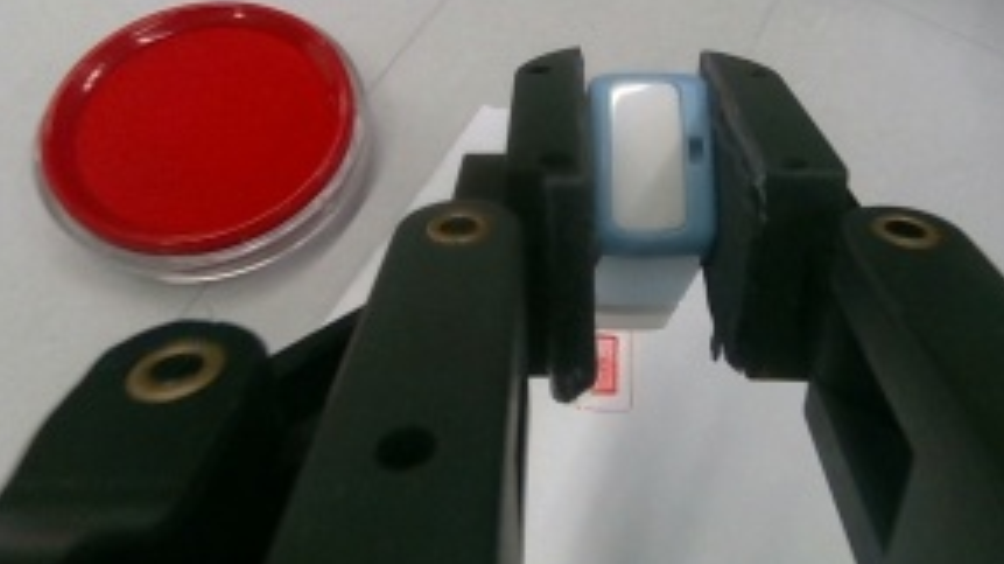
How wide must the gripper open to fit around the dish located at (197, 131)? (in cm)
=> 7.3 centimeters
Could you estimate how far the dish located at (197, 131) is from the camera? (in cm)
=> 19.0 centimeters
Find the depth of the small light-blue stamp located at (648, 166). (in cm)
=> 10.3 centimeters
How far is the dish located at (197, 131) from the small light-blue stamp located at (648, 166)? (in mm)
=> 138 millimeters
